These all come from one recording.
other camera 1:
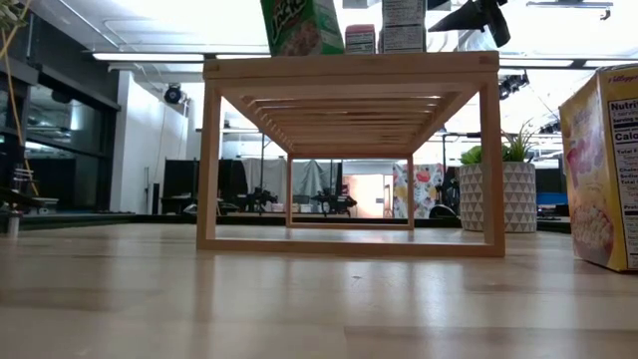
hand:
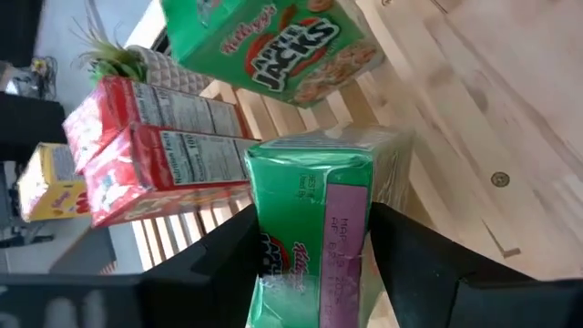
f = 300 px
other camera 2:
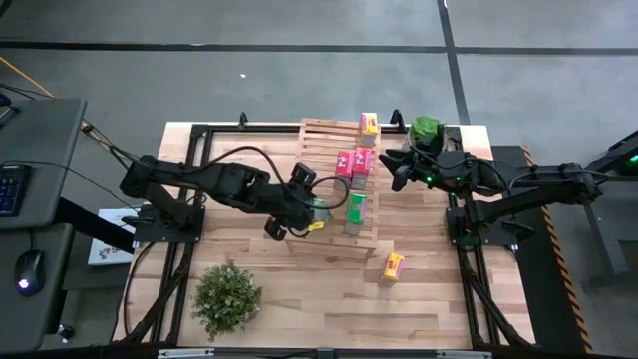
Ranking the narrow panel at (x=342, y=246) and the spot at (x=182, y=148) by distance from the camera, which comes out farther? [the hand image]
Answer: The spot at (x=182, y=148) is the more distant one.
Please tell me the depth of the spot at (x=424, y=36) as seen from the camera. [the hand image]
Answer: Its depth is about 0.197 meters.
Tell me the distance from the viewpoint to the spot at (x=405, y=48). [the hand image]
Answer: Somewhere near 0.205 meters.
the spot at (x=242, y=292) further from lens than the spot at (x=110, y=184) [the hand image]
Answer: no
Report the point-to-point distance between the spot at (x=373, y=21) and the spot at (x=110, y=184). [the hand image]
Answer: About 0.211 meters apart.
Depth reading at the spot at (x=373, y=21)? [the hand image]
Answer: 0.218 meters from the camera.
